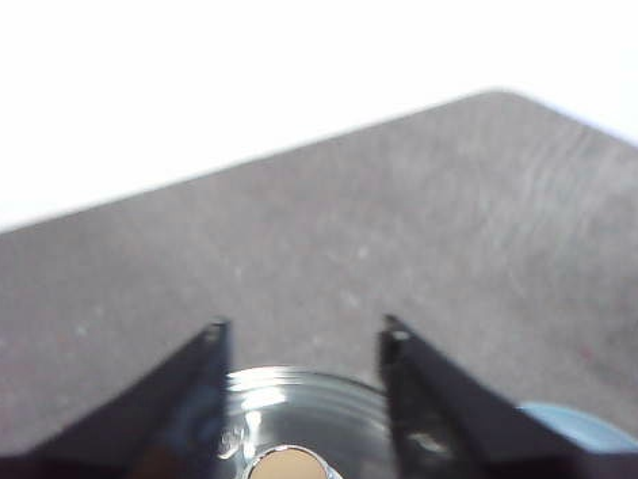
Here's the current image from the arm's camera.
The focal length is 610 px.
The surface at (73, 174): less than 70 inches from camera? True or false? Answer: true
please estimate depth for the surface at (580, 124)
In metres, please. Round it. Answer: About 1.10 metres from the camera.
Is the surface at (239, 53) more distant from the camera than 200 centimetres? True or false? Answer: false
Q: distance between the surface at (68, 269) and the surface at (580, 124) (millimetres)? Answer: 881 millimetres or so.
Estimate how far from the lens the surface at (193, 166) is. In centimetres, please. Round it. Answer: It's 89 centimetres away.
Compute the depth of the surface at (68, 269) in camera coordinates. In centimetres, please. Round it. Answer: Approximately 72 centimetres.
